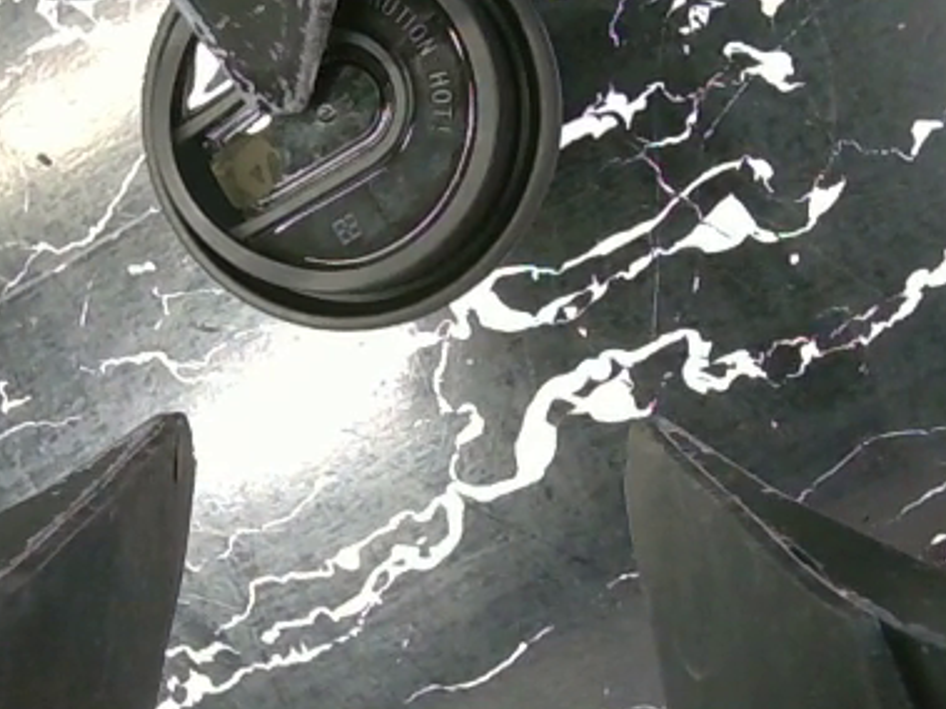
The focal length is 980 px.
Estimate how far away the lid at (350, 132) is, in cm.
19.7
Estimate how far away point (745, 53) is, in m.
0.287
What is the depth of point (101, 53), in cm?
30.8
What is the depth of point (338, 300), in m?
0.203
